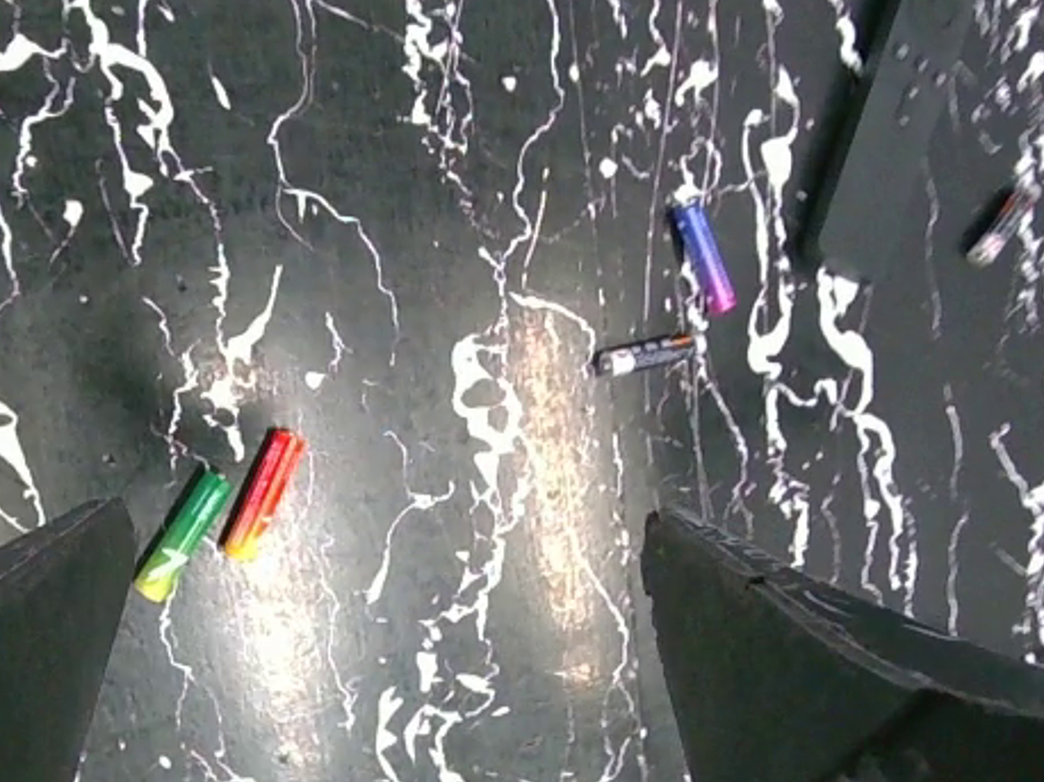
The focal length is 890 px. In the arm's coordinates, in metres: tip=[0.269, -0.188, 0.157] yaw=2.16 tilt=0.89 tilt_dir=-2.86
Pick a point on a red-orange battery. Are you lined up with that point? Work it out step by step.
Red-orange battery: pixel (263, 491)
Going straight down, the gripper lands at: (224, 452)
Offset right in the picture ≈ 0.011 m
Offset up in the picture ≈ -0.012 m
Picture right, in the arm's axes = (cos(yaw), sin(yaw)) = (cos(2.16), sin(2.16)) = (-0.556, 0.831)
Picture up, in the arm's axes = (-sin(yaw), cos(yaw)) = (-0.831, -0.556)
Move = offset right × picture right + offset up × picture up = 0.011 × (-0.556, 0.831) + (-0.012) × (-0.831, -0.556) = (0.004, 0.016) m
New position = tip + move = (0.269, -0.188) + (0.004, 0.016) = (0.273, -0.172) m
Distance to move = √(0.004² + 0.016²) = 0.016 m
Lined up (within 0.02 m)? 0.016 < 0.02, so yes
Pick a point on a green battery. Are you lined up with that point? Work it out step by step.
Green battery: pixel (185, 532)
Going straight down, the gripper lands at: (224, 452)
Offset right in the picture ≈ -0.013 m
Offset up in the picture ≈ -0.024 m
Picture right, in the arm's axes = (cos(yaw), sin(yaw)) = (cos(2.16), sin(2.16)) = (-0.556, 0.831)
Picture up, in the arm's axes = (-sin(yaw), cos(yaw)) = (-0.831, -0.556)
Move = offset right × picture right + offset up × picture up = -0.013 × (-0.556, 0.831) + (-0.024) × (-0.831, -0.556) = (0.027, 0.003) m
New position = tip + move = (0.269, -0.188) + (0.027, 0.003) = (0.296, -0.185) m
Distance to move = √(0.027² + 0.003²) = 0.027 m
Lined up (within 0.02 m)? 0.027 ≥ 0.02, so no
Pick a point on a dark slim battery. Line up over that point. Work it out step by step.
Dark slim battery: pixel (646, 354)
Going straight down, the gripper lands at: (224, 452)
Offset right in the picture ≈ 0.154 m
Offset up in the picture ≈ 0.034 m
Picture right, in the arm's axes = (cos(yaw), sin(yaw)) = (cos(2.16), sin(2.16)) = (-0.556, 0.831)
Picture up, in the arm's axes = (-sin(yaw), cos(yaw)) = (-0.831, -0.556)
Move = offset right × picture right + offset up × picture up = 0.154 × (-0.556, 0.831) + 0.034 × (-0.831, -0.556) = (-0.114, 0.109) m
New position = tip + move = (0.269, -0.188) + (-0.114, 0.109) = (0.155, -0.079) m
Distance to move = √((-0.114)² + 0.109²) = 0.158 m
Already lined up (within 0.02 m)? 0.158 ≥ 0.02, so no
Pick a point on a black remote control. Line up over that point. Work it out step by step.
Black remote control: pixel (903, 103)
Going straight down, the gripper lands at: (224, 452)
Offset right in the picture ≈ 0.274 m
Offset up in the picture ≈ 0.139 m
Picture right, in the arm's axes = (cos(yaw), sin(yaw)) = (cos(2.16), sin(2.16)) = (-0.556, 0.831)
Picture up, in the arm's axes = (-sin(yaw), cos(yaw)) = (-0.831, -0.556)
Move = offset right × picture right + offset up × picture up = 0.274 × (-0.556, 0.831) + 0.139 × (-0.831, -0.556) = (-0.268, 0.150) m
New position = tip + move = (0.269, -0.188) + (-0.268, 0.150) = (0.001, -0.038) m
Distance to move = √((-0.268)² + 0.150²) = 0.307 m
Already lined up (within 0.02 m)? 0.307 ≥ 0.02, so no
